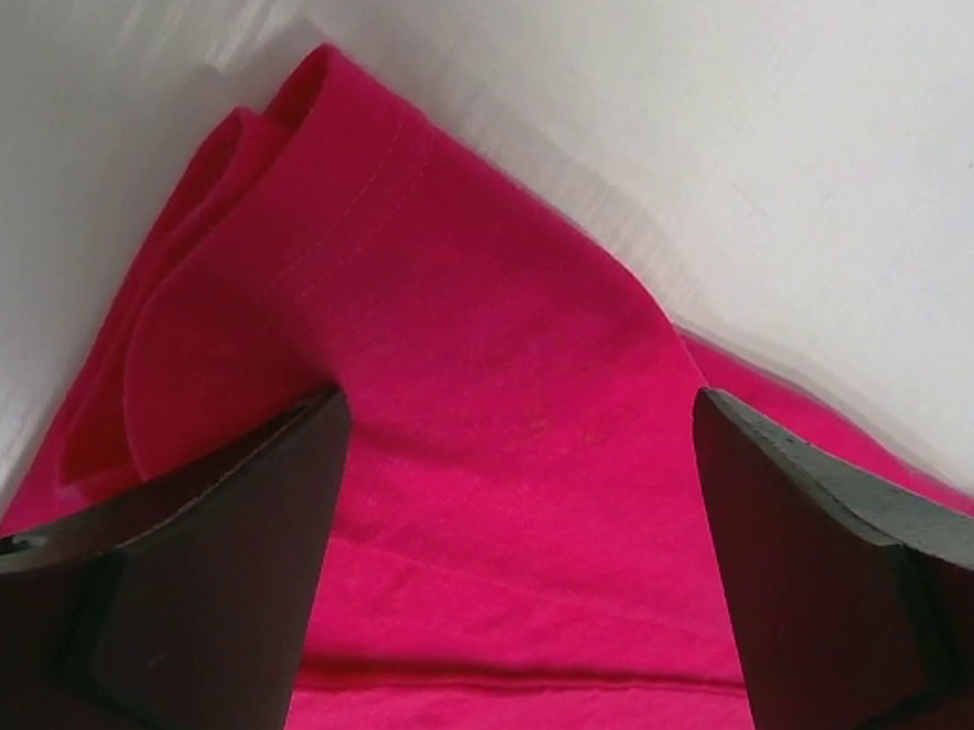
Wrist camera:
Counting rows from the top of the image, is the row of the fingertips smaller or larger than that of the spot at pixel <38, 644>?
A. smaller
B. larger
A.
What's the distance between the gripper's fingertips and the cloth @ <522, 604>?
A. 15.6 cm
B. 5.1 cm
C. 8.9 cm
C.
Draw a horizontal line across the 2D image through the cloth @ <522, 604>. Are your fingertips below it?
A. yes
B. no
B.
